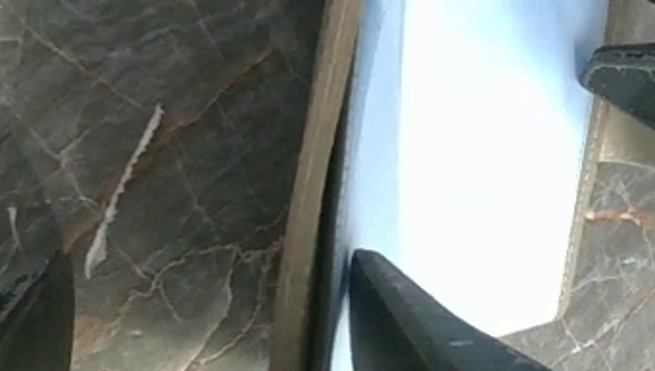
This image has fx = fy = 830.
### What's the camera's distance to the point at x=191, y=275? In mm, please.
Roughly 167 millimetres.

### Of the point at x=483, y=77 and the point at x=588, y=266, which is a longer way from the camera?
The point at x=588, y=266, by depth.

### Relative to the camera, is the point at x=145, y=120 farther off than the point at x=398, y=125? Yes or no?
No

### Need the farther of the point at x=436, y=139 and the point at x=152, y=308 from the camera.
The point at x=436, y=139 is the more distant one.

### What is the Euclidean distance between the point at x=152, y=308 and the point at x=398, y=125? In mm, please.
About 67 millimetres, straight-line.

